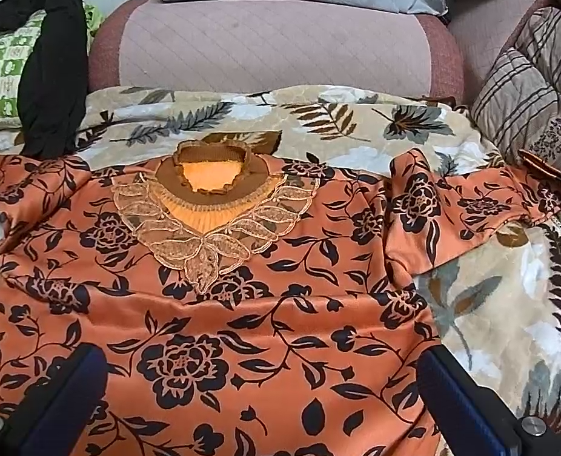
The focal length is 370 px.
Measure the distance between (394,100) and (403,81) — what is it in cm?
5.3

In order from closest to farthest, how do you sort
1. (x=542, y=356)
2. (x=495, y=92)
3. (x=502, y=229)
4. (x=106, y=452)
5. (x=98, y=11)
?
(x=106, y=452)
(x=542, y=356)
(x=502, y=229)
(x=495, y=92)
(x=98, y=11)

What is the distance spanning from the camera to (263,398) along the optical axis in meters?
0.269

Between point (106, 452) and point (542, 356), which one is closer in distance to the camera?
point (106, 452)

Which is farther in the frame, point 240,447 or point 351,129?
point 351,129

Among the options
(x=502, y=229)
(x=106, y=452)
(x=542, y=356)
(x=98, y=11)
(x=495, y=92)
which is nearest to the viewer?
(x=106, y=452)

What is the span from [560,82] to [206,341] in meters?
0.701

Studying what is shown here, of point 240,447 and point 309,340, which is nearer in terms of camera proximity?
point 240,447

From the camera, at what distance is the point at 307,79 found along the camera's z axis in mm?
668

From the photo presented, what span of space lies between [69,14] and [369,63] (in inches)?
24.69

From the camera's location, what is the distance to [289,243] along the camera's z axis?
16.05 inches

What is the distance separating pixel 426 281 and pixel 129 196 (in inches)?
14.52

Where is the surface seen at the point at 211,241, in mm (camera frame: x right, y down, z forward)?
(-75, 14, 401)

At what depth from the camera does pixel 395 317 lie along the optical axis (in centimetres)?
32.0

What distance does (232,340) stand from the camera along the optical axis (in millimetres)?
309

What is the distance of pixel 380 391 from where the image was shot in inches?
10.49

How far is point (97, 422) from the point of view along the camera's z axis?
0.763ft

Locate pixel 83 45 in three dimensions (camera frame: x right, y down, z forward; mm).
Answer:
(-404, -385, 631)

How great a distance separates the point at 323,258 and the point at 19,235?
0.345m

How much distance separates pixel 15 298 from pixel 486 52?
920 millimetres

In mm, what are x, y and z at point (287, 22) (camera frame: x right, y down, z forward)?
(18, -406, 659)

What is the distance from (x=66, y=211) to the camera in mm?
420

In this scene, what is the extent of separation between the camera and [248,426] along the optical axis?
248 millimetres
